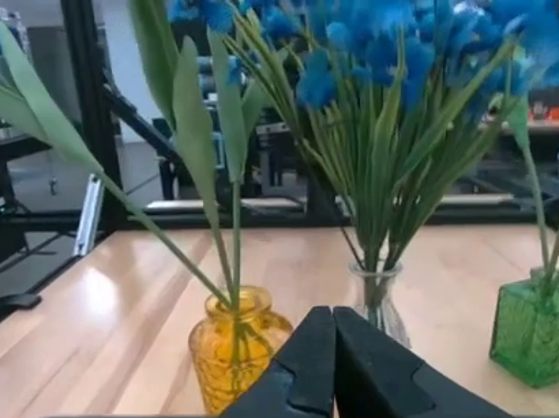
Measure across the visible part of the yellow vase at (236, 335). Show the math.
Physical size ≈ 7.1 cm
Endpoints: (196, 375), (271, 301)
Size in the image = √((271 − 196)² + (375 − 301)²) = 105 px
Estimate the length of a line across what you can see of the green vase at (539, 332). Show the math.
Physical size ≈ 8.7 cm
Endpoints: (527, 384), (552, 279)
Size in the image = √((552 − 527)² + (384 − 279)²) = 108 px
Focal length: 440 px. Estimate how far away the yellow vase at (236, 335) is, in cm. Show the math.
Depth = focal length × physical size ÷ size in the image = 440 × 7.1 ÷ 105 = 29.8 cm
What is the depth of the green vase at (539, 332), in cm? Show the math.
Depth = focal length × physical size ÷ size in the image = 440 × 8.7 ÷ 108 = 35.4 cm
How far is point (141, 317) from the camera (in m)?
0.48
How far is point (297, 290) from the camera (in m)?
0.53
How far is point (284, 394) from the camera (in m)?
0.06
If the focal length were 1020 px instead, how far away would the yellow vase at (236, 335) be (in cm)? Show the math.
Depth = focal length × physical size ÷ size in the image = 1020 × 7.1 ÷ 105 = 69.0 cm
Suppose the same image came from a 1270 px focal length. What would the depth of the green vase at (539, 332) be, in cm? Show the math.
Depth = focal length × physical size ÷ size in the image = 1270 × 8.7 ÷ 108 = 102.3 cm
